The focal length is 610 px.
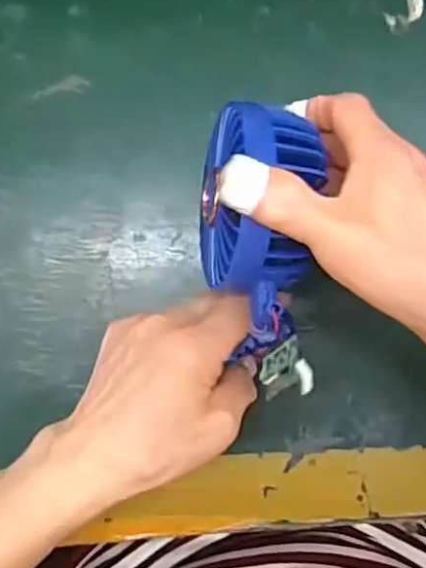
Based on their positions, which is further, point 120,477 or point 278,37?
point 278,37

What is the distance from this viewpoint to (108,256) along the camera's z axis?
14.16 inches

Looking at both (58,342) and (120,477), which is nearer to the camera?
(120,477)

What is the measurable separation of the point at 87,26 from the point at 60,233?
0.401 ft

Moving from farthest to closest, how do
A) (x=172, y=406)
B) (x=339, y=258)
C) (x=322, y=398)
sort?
(x=322, y=398) → (x=172, y=406) → (x=339, y=258)

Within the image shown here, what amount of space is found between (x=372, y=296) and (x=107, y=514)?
0.709ft

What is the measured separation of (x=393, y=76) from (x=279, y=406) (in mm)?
205

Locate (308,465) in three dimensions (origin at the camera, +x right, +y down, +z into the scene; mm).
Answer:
(55, 104, 350)

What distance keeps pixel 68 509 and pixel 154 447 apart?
0.149ft

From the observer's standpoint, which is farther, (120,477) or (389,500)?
(389,500)

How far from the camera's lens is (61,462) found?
0.895 feet

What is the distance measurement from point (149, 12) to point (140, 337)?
200mm

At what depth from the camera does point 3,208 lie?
364mm

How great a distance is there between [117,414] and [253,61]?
0.219 meters

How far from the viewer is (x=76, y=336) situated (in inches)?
14.31

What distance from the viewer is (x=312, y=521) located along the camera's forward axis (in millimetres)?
353

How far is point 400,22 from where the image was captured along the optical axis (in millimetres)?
348

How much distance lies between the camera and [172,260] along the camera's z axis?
0.358 metres

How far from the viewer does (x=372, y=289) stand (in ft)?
0.773

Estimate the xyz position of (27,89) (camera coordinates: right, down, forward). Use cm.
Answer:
(-10.7, -11.3, 35.9)

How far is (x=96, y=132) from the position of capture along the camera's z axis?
0.365 meters

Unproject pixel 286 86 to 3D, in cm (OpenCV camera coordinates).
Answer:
(4.4, -11.8, 36.2)

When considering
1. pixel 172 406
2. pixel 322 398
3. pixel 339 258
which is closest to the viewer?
pixel 339 258
